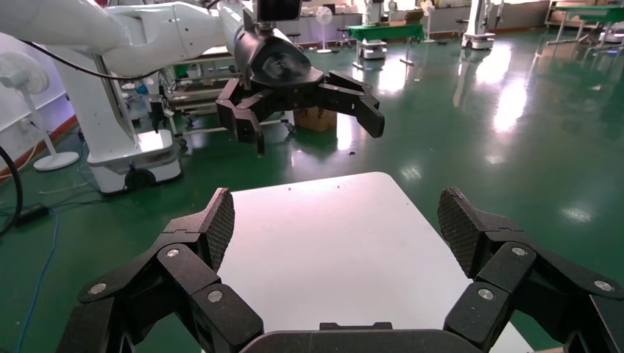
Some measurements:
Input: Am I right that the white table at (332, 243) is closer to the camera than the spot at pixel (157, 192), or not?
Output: yep
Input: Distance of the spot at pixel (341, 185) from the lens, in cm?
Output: 102 centimetres
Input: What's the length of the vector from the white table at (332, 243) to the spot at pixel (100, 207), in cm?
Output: 191 centimetres
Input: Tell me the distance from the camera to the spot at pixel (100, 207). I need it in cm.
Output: 207 centimetres
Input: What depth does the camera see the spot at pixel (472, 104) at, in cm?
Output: 340 centimetres
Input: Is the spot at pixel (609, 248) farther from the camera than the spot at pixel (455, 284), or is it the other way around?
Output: the spot at pixel (609, 248)
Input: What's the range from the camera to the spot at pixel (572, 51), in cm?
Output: 534 centimetres
